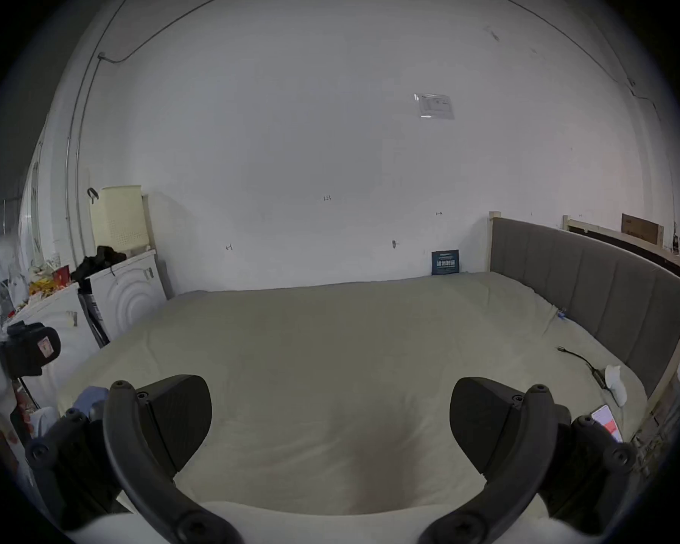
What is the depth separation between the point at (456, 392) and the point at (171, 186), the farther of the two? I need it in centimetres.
101.0 cm.
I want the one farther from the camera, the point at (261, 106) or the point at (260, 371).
The point at (261, 106).
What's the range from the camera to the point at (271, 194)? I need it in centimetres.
110.7 cm.
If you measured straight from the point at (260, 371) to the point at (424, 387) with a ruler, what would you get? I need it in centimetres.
43.7 cm.
